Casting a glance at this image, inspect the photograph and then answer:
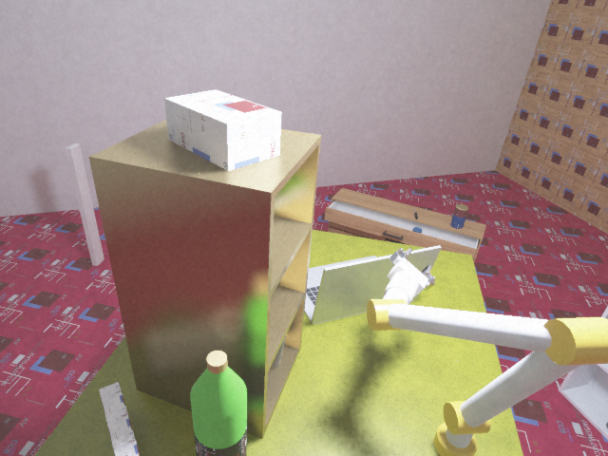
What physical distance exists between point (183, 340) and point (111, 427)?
197 millimetres

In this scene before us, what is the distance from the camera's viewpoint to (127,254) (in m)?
0.698

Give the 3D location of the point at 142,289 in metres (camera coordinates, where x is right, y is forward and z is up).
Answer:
(-0.288, 0.730, -0.110)

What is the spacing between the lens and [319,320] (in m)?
1.119

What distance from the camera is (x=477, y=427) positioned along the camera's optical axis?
789mm

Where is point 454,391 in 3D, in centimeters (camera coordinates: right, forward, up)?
(33.6, 98.3, -37.0)

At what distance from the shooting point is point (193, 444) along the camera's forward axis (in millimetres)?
811

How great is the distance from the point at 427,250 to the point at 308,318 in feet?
1.163

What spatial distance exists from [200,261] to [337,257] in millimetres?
796

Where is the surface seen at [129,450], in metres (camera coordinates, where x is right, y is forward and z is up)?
(-0.299, 0.697, -0.382)

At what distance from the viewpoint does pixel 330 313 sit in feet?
3.664

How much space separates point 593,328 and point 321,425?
54.2 cm

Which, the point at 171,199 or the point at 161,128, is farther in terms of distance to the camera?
the point at 161,128

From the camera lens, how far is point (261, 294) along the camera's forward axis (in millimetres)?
647

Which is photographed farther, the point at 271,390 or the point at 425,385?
the point at 425,385

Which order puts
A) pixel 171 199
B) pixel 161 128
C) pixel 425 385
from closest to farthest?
1. pixel 171 199
2. pixel 161 128
3. pixel 425 385

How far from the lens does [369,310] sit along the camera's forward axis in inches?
31.28

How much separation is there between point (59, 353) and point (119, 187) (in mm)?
1784

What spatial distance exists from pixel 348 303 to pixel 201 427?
0.566 m

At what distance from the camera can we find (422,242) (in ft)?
7.661

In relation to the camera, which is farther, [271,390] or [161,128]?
[271,390]

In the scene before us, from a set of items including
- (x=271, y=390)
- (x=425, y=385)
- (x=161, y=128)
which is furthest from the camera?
(x=425, y=385)

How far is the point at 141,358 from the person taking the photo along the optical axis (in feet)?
2.744
